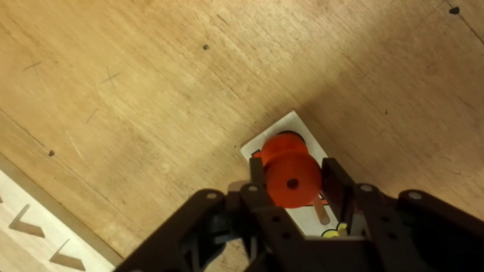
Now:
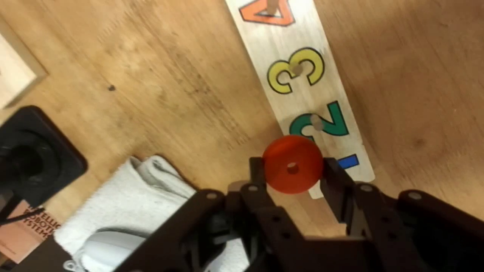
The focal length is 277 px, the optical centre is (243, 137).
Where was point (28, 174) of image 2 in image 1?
out of view
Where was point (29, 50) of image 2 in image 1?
[105, 243]
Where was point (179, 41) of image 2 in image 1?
hidden
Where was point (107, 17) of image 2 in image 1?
[168, 209]
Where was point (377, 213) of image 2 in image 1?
on the gripper
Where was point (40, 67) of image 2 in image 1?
[115, 255]
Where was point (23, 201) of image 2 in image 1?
out of view
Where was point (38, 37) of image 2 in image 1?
[111, 233]
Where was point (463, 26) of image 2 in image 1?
[474, 171]
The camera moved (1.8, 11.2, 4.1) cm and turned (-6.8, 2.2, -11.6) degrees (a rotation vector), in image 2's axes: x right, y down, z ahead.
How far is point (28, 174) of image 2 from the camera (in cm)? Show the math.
In image 1: out of view, so can't triangulate
Estimated depth ≈ 23.9 cm
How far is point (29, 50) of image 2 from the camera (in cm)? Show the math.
In image 1: (105, 243)
Lens distortion: small
With the camera's turn undone = (105, 243) rotated by (6.8, -2.2, 11.6) degrees = (81, 179)
Disparity in y = 179 − 50 = 129 px
Pixels from centre = 179 − 137 = 42 px
Depth = (focal length × move down − pixels from centre × move ahead) ÷ disparity = (277 × 11.2 − 42 × 4.1) ÷ 129 = (3102.4 − 172.2) ÷ 129 = 2930.2 ÷ 129 = 22.7 cm
